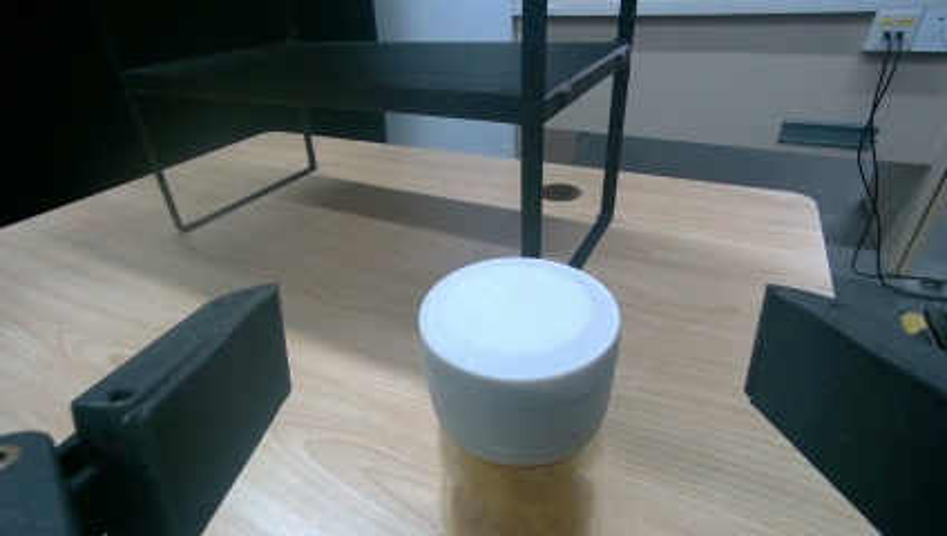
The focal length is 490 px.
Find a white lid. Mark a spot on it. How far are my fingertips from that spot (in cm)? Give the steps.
Where the fingertips would meet: pixel (510, 296), depth ≈ 11.2 cm
White lid: pixel (521, 318), depth ≈ 13.8 cm
Forward = object depth − fingertip depth = 13.8 − 11.2 = 2.6 cm
Right of the fingertips ≈ 0.5 cm
Down from the fingertips ≈ 0.8 cm
Total distance = √(forward² + right² + down²) = √(2.6² + 0.5² + 0.8²) = 2.8 cm
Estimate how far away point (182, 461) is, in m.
0.06
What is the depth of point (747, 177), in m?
1.72
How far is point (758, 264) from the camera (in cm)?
51.0
